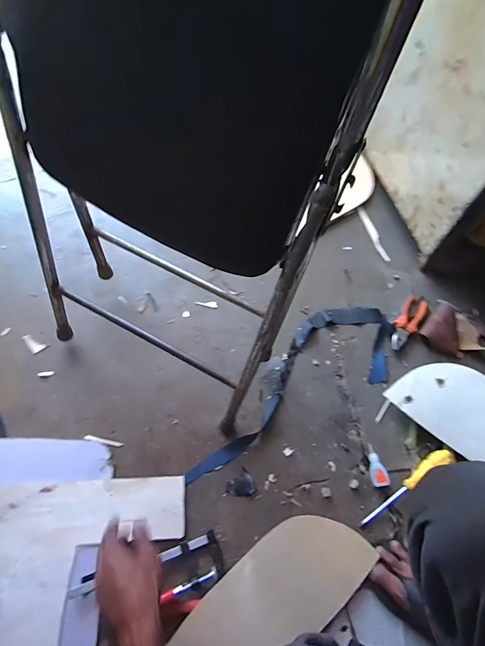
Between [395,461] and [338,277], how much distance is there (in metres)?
0.436

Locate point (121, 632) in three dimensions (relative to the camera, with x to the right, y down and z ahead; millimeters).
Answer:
(-136, 350, 395)

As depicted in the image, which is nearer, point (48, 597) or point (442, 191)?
point (48, 597)

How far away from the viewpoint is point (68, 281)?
83.3 cm

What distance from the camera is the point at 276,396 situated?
2.453 feet

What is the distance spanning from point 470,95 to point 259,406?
70.4 centimetres

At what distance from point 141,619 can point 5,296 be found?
742 mm

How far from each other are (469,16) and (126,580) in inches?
39.19

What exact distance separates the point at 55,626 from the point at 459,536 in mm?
647

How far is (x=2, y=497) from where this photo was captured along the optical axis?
63.7cm

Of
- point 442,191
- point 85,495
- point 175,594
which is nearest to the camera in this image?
point 175,594

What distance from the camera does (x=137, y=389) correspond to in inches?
29.67

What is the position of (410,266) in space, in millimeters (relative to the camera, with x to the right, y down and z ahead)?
(426, -144, 885)

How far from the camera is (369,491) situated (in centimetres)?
68.5

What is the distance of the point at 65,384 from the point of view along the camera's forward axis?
2.447 feet

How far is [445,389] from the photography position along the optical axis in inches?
28.07

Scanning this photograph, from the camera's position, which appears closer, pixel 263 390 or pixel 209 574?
pixel 209 574

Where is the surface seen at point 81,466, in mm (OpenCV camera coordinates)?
(-309, 275, 670)

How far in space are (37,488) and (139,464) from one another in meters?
0.187

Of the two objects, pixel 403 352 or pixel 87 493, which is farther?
pixel 403 352

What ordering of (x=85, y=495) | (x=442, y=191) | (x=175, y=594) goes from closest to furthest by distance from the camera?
1. (x=175, y=594)
2. (x=85, y=495)
3. (x=442, y=191)

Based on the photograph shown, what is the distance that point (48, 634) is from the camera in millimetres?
569

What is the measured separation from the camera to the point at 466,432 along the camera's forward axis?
2.262 feet
